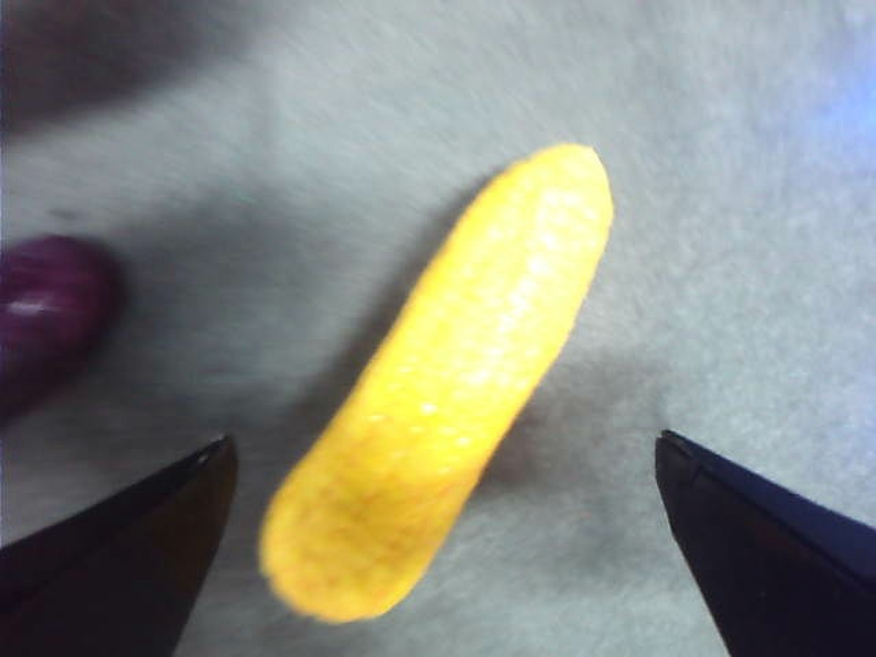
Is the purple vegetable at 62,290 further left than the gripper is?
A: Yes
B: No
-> A
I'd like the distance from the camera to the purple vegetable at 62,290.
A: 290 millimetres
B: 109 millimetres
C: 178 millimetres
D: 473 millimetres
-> C
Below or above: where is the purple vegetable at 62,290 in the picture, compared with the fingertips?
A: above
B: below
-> A
